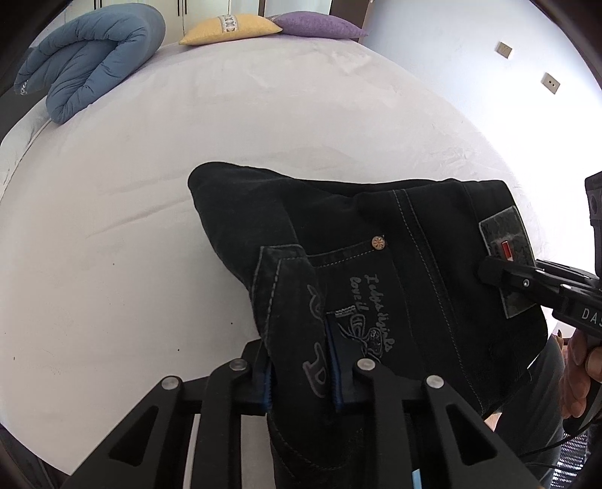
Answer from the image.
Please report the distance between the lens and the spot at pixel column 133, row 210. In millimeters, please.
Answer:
approx. 217 mm
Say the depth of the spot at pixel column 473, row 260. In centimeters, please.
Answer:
approx. 17 cm
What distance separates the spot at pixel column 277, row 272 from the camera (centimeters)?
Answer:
approx. 12 cm
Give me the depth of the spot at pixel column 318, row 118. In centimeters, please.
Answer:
approx. 31 cm
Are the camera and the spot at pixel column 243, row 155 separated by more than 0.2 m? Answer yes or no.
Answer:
yes
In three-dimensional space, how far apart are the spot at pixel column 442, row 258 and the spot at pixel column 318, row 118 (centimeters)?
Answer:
approx. 28 cm
